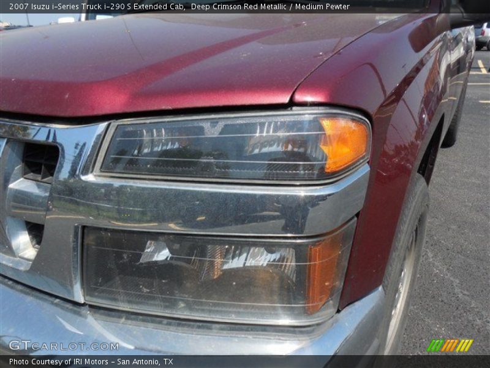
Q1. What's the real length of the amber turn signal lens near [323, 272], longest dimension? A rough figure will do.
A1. Looks like 12 cm.

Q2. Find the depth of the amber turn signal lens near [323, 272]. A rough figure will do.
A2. Close to 110 cm.

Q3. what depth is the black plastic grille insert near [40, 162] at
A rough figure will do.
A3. 119 cm from the camera.

